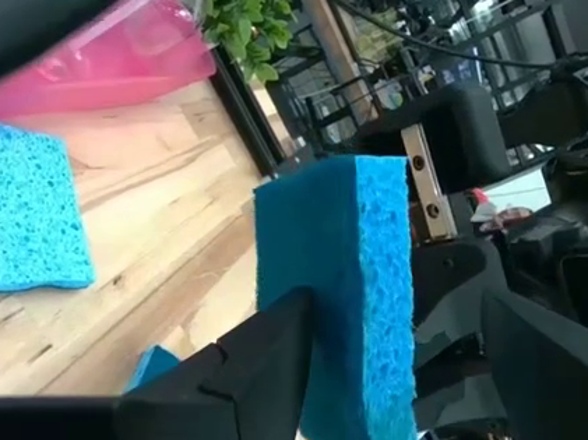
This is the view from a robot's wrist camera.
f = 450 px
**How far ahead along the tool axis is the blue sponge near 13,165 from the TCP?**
About 16.9 cm.

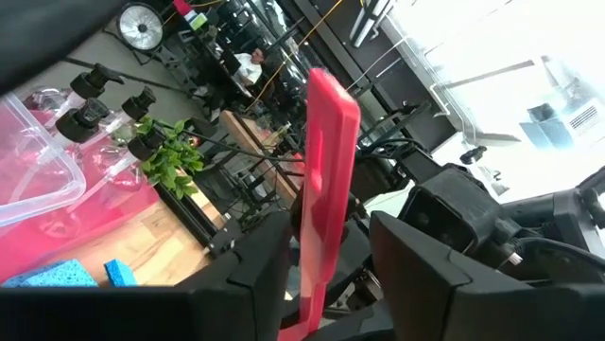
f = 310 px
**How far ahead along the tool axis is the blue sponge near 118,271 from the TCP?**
About 22.3 cm.

